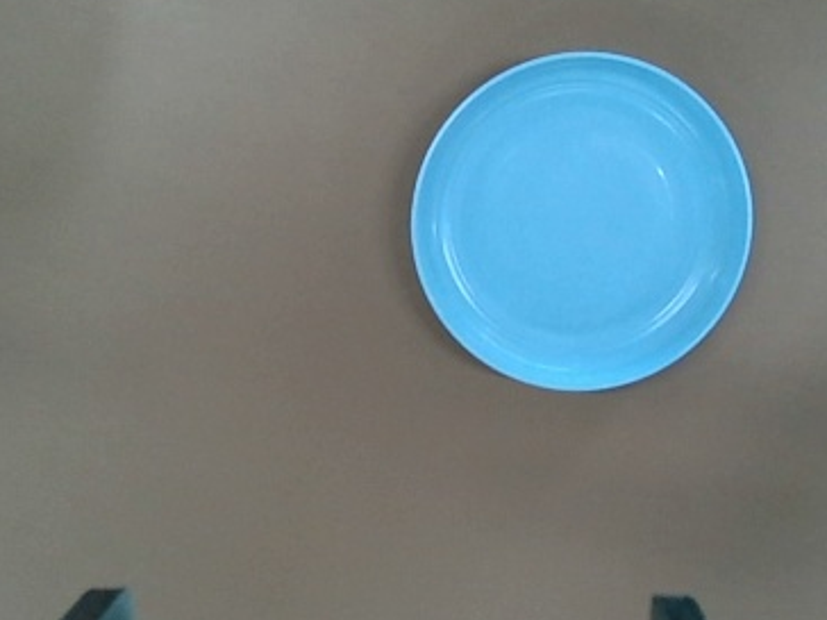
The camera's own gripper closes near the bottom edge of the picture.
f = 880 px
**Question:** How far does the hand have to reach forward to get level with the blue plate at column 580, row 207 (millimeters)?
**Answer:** about 377 mm

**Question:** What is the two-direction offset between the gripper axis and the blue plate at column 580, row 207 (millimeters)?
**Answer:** right: 88 mm and up: 70 mm

